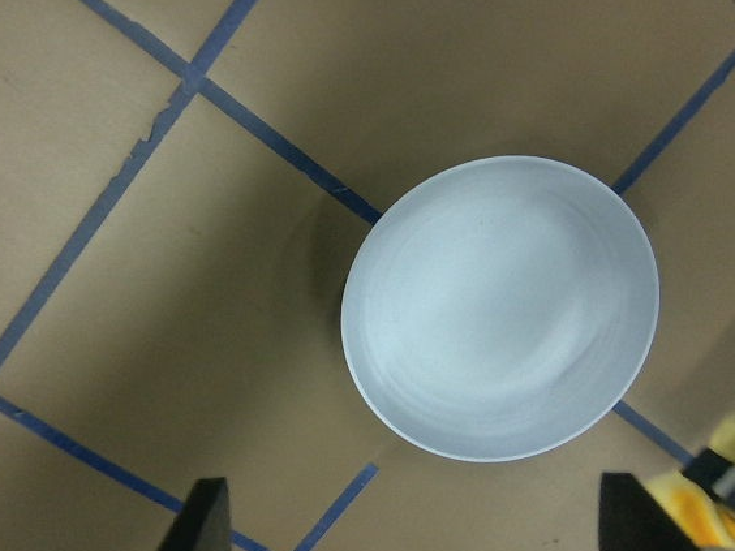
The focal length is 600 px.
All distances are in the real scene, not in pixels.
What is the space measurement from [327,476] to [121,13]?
0.32 metres

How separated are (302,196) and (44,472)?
25.1 centimetres

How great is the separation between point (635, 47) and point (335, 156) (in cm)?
19.1

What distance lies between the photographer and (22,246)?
0.36 metres

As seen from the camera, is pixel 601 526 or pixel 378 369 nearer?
pixel 601 526

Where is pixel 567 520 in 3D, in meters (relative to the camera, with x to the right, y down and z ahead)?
(0.149, 0.182, 0.452)

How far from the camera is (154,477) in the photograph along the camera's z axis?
0.41 metres

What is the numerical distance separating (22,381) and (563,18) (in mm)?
396

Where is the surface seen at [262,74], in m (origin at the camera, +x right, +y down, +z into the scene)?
(-0.060, -0.115, 0.344)

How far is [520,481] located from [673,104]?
27.4cm

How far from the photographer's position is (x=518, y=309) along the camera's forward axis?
39.7cm

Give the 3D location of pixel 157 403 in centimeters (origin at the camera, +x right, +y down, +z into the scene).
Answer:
(-13.7, 8.3, 39.2)

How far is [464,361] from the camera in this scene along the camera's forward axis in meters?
0.40

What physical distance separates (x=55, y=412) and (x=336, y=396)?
181mm

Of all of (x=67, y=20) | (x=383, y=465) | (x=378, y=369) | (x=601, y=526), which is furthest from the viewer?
(x=383, y=465)

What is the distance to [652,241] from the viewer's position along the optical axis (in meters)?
0.40

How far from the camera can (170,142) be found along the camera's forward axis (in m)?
0.35

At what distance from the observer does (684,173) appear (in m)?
0.39

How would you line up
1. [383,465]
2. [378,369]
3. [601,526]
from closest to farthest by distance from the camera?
[601,526] → [378,369] → [383,465]

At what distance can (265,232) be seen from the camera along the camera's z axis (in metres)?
0.37

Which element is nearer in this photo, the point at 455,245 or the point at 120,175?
the point at 120,175

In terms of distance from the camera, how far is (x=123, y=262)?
36.5 centimetres
